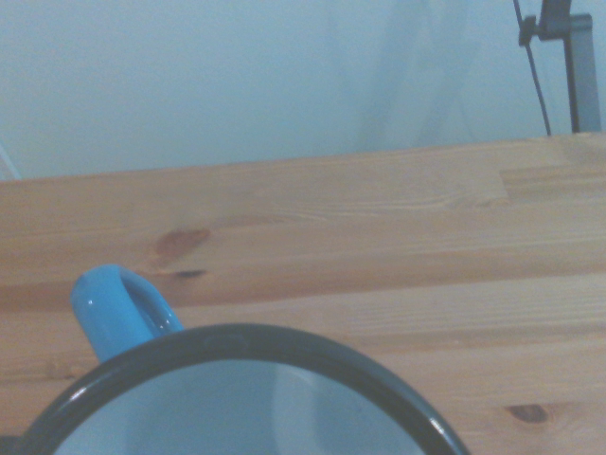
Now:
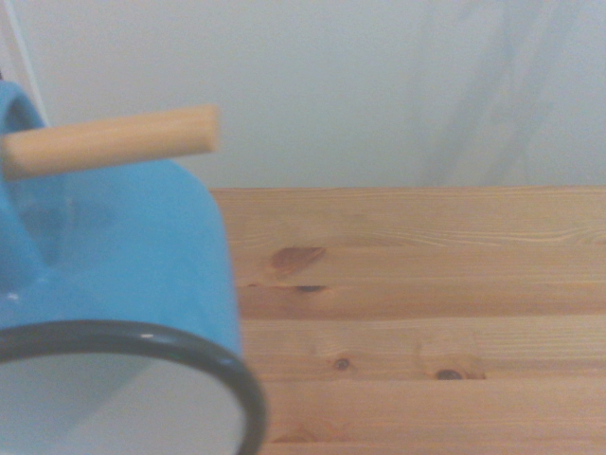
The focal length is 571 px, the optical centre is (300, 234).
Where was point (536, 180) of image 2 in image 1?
[473, 123]
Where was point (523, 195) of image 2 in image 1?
[414, 159]
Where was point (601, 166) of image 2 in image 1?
[538, 104]
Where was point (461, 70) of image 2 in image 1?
[380, 18]
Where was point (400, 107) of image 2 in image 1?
[322, 60]
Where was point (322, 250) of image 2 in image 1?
[207, 233]
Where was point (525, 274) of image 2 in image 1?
[403, 244]
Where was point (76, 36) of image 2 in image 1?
out of view
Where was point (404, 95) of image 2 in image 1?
[325, 47]
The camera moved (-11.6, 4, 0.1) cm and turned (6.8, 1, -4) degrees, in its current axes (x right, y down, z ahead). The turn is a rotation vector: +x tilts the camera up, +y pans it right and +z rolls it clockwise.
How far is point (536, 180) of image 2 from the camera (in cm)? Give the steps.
Same point in image 1: (473, 123)
Lens distortion: small
Without the rotation = (473, 123) rotated by (-6.8, -1, 4) degrees = (465, 204)
Parallax in x = 465 − 536 = -71 px
Pixels from centre = 465 − 300 = 165 px
Depth = (focal length × move right − pixels from centre × move ahead) / parallax = (571 × (-11.6) − 165 × 0.1) / (-71) = (-6623.6 − 16.5) / (-71) = -6640.1 / (-71) = 93.5 cm
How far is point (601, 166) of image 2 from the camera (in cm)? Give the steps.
Same point in image 1: (538, 104)
Lens distortion: small
Without the rotation = (538, 104) rotated by (-6.8, -1, 4) degrees = (528, 190)
Parallax in x = 528 − 601 = -73 px
Pixels from centre = 528 − 300 = 228 px
Depth = (focal length × move right − pixels from centre × move ahead) / parallax = (571 × (-11.6) − 228 × 0.1) / (-73) = (-6623.6 − 22.8) / (-73) = -6646.4 / (-73) = 91.0 cm
